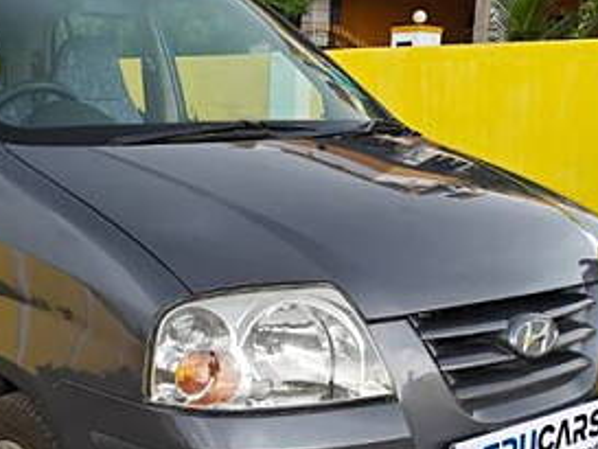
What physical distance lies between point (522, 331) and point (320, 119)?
1174 millimetres

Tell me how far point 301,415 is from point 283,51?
73.3 inches

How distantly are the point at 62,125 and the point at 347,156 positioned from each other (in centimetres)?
72

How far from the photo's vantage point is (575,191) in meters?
5.35

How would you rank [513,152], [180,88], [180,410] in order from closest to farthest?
[180,410] < [180,88] < [513,152]

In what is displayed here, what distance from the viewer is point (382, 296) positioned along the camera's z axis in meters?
1.92

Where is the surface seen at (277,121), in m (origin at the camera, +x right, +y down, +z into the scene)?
(-0.07, -0.29, 2.91)

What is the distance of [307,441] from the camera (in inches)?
70.1

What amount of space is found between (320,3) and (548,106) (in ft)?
49.2

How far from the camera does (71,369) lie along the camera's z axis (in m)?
1.90

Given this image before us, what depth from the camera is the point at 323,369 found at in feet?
6.07

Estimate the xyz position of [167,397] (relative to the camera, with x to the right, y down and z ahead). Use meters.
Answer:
(-0.23, 0.31, 1.77)

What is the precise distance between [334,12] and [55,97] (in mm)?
17989

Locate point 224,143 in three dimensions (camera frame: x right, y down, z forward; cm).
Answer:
(-19, -21, 257)

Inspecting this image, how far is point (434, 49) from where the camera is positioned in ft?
19.5

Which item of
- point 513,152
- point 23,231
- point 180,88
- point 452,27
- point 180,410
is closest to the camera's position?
point 180,410

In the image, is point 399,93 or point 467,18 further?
point 467,18

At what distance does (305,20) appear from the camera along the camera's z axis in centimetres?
1998

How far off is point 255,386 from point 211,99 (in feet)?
4.49

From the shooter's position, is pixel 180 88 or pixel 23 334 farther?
pixel 180 88

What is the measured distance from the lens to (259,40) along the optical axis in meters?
3.39

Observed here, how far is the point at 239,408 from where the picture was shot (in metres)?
1.78
